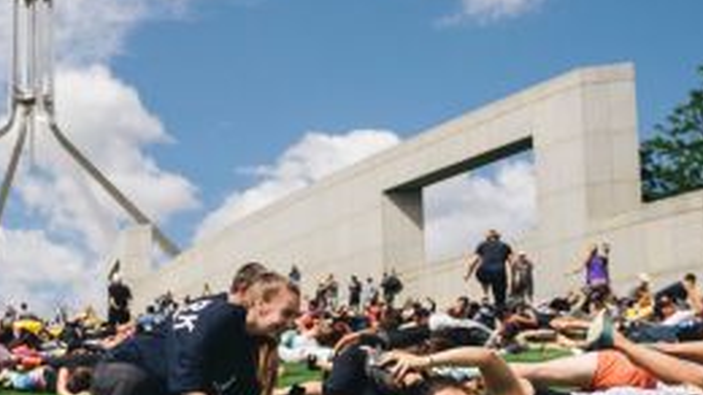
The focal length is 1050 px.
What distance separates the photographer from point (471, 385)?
622cm

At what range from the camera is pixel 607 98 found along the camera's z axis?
27448 mm

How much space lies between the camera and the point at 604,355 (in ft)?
22.5

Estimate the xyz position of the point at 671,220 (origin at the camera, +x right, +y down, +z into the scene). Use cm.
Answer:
(738, 56, 2554)

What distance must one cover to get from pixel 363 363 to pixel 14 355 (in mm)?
7828

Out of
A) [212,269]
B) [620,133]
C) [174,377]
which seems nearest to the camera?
[174,377]

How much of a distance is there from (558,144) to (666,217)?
11.6ft

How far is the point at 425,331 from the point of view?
1028 centimetres

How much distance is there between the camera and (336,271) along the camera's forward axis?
36.6 m

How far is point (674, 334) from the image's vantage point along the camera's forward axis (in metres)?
10.6

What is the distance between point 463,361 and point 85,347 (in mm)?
10843

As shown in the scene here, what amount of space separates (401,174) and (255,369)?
27852mm

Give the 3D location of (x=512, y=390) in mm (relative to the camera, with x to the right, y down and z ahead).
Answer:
(853, 1045, 5765)

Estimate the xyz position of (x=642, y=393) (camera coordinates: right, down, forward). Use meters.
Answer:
(1.67, 1.14, 6.32)

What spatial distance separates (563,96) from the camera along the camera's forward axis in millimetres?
27895

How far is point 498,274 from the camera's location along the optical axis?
21.4 m

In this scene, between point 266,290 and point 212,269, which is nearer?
point 266,290

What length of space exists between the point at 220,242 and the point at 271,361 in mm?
38229

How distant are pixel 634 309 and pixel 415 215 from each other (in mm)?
18060

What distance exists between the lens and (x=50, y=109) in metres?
58.3

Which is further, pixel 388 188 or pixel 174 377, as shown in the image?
pixel 388 188

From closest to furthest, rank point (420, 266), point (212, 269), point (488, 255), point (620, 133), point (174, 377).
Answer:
point (174, 377) < point (488, 255) < point (620, 133) < point (420, 266) < point (212, 269)

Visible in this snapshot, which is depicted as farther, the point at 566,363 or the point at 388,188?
the point at 388,188
